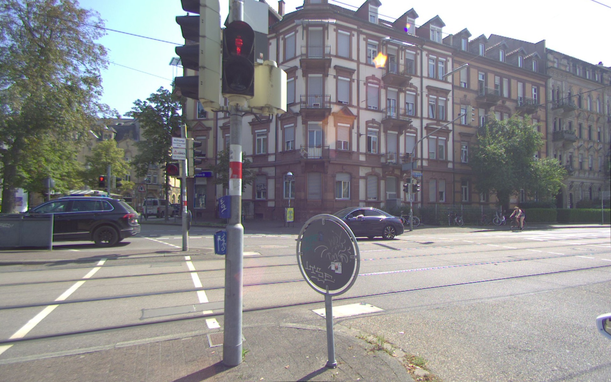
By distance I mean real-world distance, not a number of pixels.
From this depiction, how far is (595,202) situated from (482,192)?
1625cm

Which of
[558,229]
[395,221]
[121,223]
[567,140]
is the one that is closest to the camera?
[121,223]

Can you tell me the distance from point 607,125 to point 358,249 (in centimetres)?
5074

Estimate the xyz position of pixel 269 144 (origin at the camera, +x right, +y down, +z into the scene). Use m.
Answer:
(-3.30, -4.02, 26.55)

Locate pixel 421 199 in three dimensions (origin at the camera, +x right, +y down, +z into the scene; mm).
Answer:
(10229, 535, 28147)

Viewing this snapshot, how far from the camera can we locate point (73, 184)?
4848cm

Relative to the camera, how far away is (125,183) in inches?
1899

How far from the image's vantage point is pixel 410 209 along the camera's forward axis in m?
23.0

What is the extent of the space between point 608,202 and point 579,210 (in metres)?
10.9

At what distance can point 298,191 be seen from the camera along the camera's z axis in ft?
79.4

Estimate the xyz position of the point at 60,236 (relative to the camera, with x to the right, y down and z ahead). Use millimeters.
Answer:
(-7838, 1314, 9935)

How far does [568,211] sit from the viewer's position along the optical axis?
28417mm

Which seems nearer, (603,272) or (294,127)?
(603,272)

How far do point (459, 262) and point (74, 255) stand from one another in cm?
1082

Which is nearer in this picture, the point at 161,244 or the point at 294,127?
the point at 161,244

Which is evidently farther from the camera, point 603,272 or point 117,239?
point 117,239

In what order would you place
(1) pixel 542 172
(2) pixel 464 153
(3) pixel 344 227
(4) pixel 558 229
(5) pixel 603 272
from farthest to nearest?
1. (2) pixel 464 153
2. (1) pixel 542 172
3. (4) pixel 558 229
4. (3) pixel 344 227
5. (5) pixel 603 272

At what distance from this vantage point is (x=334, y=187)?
25.4m

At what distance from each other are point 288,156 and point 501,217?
17.7m

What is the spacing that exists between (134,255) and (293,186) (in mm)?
16149

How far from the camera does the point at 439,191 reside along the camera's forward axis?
30468 mm

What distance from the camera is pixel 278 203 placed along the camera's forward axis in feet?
83.7

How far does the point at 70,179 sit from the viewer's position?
4715 cm
